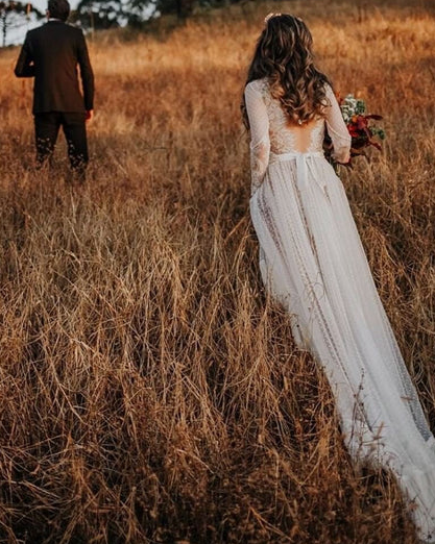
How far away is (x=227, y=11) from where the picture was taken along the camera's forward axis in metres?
15.9

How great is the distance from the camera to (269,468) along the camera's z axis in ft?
7.38

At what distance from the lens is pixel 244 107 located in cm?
346

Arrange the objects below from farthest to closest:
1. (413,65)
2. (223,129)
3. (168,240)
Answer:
(413,65)
(223,129)
(168,240)

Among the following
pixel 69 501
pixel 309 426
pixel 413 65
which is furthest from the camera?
pixel 413 65

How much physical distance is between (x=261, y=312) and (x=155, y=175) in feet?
7.82

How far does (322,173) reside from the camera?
11.0 feet

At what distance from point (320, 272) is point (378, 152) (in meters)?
2.62

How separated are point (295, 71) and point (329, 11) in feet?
43.3

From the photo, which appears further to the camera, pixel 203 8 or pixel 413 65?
pixel 203 8

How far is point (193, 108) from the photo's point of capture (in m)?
7.90

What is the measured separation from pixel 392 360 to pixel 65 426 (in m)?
1.51

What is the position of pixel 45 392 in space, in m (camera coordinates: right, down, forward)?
(-0.76, 0.53, 2.78)

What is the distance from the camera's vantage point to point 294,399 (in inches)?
111

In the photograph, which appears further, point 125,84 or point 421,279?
point 125,84

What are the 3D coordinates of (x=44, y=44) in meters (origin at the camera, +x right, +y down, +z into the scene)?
(-1.76, -2.31, 6.24)

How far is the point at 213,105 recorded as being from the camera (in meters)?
7.98

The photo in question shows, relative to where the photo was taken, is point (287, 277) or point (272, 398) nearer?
point (272, 398)

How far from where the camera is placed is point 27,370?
291cm

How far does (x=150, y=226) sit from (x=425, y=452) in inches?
86.7

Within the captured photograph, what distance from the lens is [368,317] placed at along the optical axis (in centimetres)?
309

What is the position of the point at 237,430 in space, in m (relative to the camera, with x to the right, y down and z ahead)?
(0.08, 0.64, 2.54)

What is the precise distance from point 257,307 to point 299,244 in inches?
18.2
